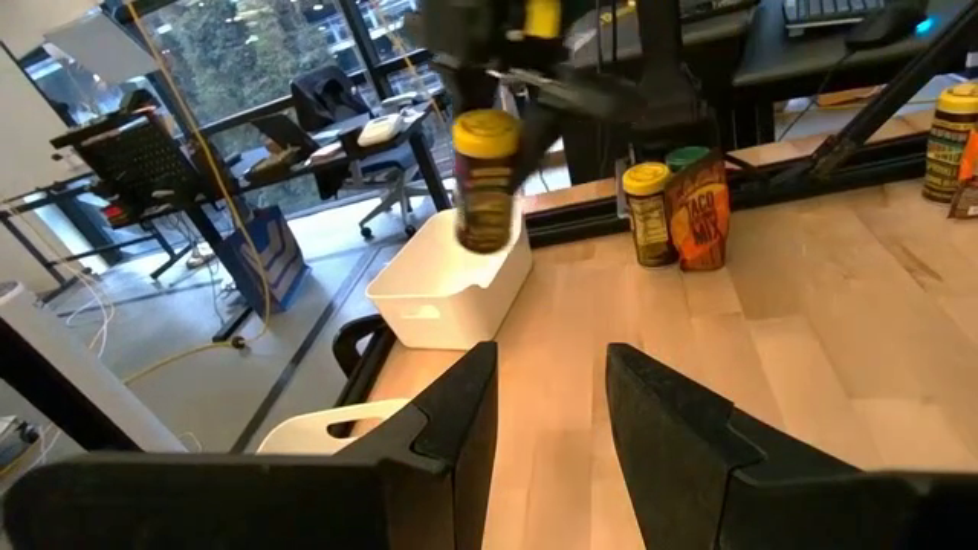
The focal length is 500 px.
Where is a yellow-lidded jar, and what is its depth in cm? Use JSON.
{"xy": [486, 127], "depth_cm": 33.6}
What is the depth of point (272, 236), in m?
2.800
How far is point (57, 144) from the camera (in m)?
1.976
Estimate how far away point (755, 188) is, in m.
0.588
